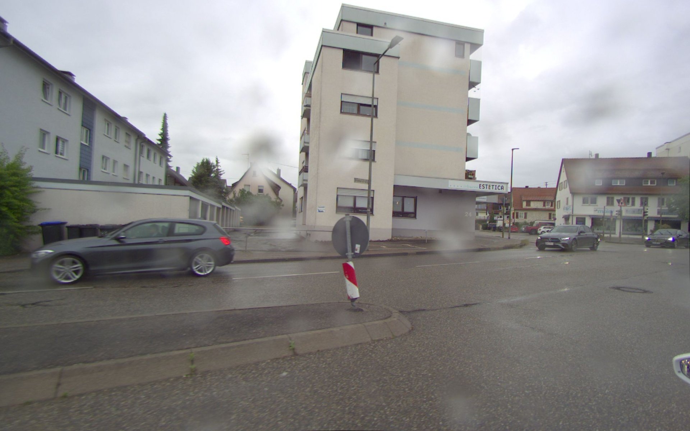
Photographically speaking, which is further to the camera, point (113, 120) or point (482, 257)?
point (113, 120)

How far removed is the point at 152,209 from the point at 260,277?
7.98m

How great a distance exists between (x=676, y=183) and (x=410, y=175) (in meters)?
46.5

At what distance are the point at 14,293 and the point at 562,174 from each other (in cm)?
6901

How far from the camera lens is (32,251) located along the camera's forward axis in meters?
12.9

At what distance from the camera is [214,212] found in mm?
22144

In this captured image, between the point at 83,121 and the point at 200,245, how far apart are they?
2150 cm

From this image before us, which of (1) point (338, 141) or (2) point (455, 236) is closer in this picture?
(1) point (338, 141)

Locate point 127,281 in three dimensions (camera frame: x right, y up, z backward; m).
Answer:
(-4.90, -1.37, -7.88)

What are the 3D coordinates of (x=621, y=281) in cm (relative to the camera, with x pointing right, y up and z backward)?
(705, -156, -910)

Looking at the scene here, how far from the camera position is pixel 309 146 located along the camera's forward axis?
2539 cm

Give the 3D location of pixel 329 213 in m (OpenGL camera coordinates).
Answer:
(-1.13, 0.28, -22.15)

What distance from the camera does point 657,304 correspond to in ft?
21.2

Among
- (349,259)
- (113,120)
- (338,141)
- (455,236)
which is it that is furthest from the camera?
(113,120)

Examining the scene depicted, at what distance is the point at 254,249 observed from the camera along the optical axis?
9474 mm

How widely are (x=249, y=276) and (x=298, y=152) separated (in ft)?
86.1

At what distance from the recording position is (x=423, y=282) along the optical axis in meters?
8.13

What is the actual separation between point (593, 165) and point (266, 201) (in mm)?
54817

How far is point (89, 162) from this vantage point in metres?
24.6

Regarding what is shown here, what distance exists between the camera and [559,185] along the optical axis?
62241 mm

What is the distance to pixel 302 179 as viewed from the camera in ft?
87.7

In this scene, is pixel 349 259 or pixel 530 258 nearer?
pixel 349 259

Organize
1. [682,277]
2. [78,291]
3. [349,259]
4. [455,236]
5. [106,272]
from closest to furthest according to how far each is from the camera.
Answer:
[349,259]
[106,272]
[682,277]
[78,291]
[455,236]
